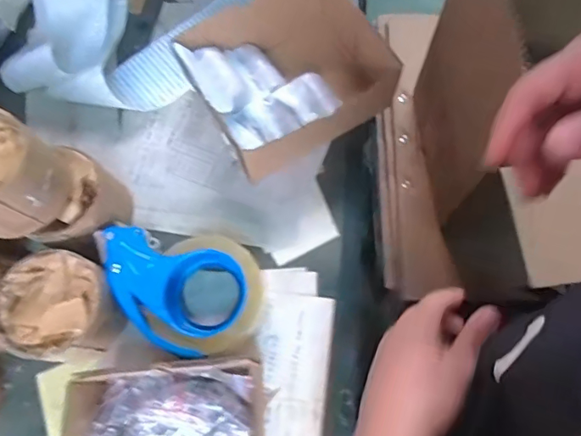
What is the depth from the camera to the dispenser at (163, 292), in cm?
49.3
